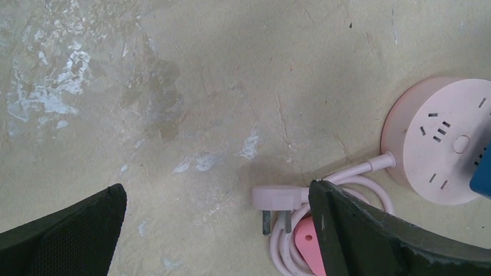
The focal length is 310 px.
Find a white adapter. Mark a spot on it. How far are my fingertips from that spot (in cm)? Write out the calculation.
Where the fingertips would meet: pixel (222, 185), depth ≈ 14.8 cm
White adapter: pixel (444, 115), depth ≈ 22.4 cm
Forward = object depth − fingertip depth = 22.4 − 14.8 = 7.6 cm
Right of the fingertips ≈ 16.0 cm
Down from the fingertips ≈ -3.9 cm
Total distance = √(forward² + right² + down²) = √(7.6² + 16.0² + (-3.9)²) = 18.1 cm
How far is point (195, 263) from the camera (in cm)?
25.6
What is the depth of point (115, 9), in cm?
20.4
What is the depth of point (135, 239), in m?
0.243
